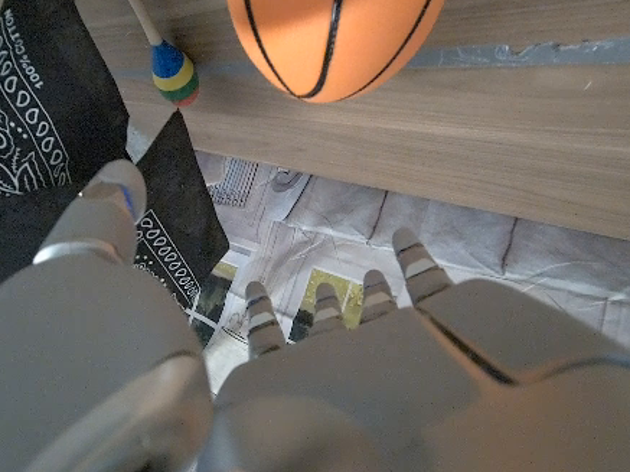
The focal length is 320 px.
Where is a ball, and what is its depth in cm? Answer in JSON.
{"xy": [361, 29], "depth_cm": 15.6}
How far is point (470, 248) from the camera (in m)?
0.45
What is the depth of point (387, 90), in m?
0.32
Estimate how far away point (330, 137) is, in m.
0.46
